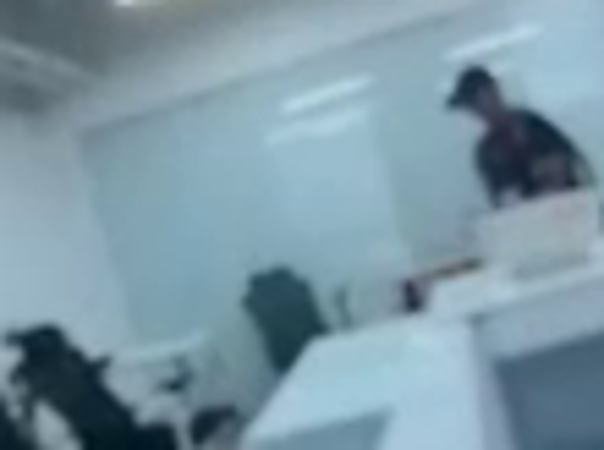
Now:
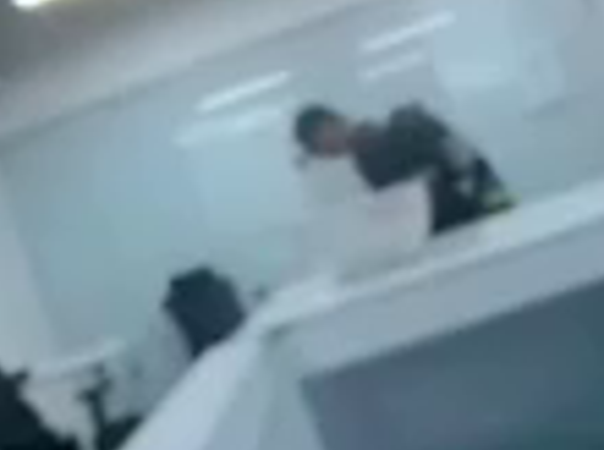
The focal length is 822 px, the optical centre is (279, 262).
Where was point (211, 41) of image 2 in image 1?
[302, 42]
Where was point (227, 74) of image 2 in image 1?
[316, 75]
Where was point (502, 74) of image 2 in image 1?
[591, 88]
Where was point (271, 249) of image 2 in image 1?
[351, 250]
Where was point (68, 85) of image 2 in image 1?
[158, 79]
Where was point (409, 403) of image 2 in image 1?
[554, 396]
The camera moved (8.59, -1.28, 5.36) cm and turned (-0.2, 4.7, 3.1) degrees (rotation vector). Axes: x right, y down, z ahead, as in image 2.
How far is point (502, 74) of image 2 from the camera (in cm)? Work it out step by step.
Same point in image 1: (591, 88)
Lens distortion: too large to triangulate
Depth ≈ 538.9 cm
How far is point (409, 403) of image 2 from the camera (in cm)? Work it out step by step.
Same point in image 1: (554, 396)
Lens distortion: too large to triangulate
Depth ≈ 72.5 cm
